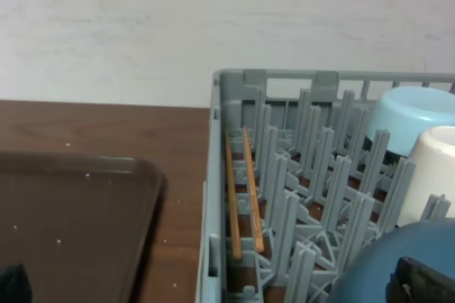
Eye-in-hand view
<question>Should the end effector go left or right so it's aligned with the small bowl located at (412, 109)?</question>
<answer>right</answer>
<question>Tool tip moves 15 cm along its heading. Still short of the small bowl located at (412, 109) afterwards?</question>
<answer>Yes.</answer>
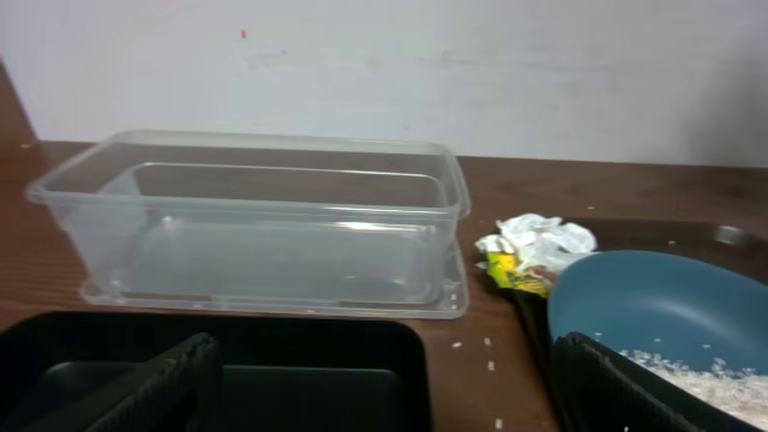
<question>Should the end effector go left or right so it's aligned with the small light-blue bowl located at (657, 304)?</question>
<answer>right</answer>
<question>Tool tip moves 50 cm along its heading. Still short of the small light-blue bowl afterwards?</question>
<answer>No.</answer>
